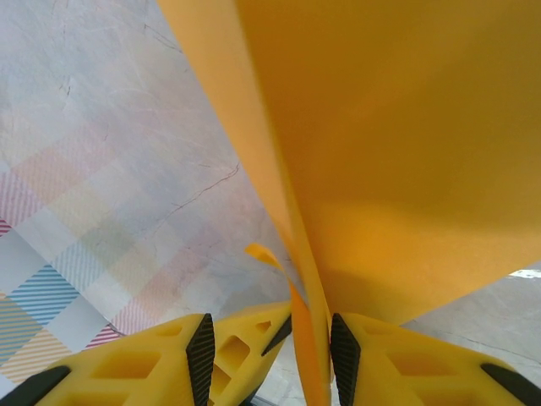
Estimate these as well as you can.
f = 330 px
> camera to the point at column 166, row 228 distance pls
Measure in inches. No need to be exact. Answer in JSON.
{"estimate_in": 8}
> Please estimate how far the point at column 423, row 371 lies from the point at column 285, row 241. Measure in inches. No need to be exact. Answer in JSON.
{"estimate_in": 3}
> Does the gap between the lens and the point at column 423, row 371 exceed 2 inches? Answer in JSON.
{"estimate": true}
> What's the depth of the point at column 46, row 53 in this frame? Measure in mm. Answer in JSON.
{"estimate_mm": 155}
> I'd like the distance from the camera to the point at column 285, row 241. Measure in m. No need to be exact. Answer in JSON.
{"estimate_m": 0.15}
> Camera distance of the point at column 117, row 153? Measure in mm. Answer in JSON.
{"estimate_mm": 181}
